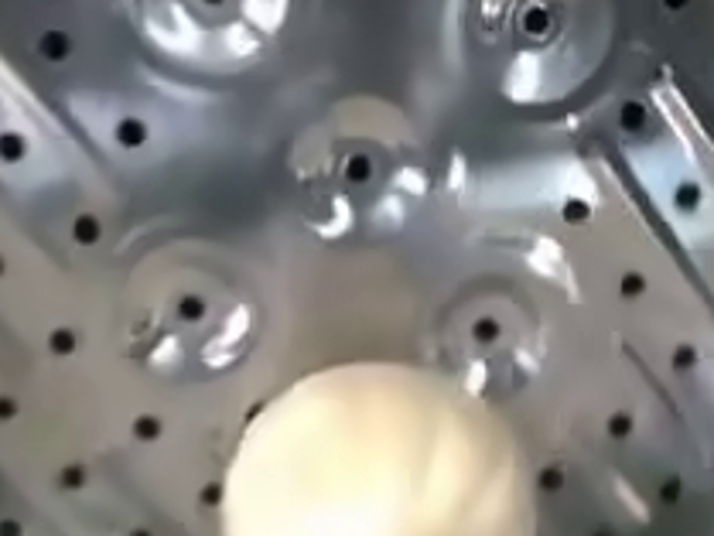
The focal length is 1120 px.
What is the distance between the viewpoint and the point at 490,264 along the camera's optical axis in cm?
28.5

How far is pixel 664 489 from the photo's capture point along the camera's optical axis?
1.018 feet

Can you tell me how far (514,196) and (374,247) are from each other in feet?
0.121

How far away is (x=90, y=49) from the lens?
0.257 m

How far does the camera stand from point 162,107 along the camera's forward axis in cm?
26.3

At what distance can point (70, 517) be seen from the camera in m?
0.285

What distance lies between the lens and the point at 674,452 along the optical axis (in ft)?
0.999

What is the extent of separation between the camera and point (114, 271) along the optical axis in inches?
10.71

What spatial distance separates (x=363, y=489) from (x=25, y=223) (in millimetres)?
102

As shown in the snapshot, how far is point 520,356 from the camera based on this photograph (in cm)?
29.2

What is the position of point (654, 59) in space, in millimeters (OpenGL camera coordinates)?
(71, 50, -277)

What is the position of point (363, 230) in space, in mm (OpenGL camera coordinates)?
(1, 9, -278)

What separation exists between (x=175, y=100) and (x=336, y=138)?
0.039 m

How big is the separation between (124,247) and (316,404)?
60 mm

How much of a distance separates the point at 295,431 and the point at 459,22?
10.3 centimetres

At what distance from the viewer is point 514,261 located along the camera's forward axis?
0.285 metres

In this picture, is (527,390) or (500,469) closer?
(500,469)

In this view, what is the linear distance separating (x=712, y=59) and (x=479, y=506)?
0.122 metres

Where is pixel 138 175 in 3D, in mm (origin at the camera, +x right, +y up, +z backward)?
(-52, 22, -267)
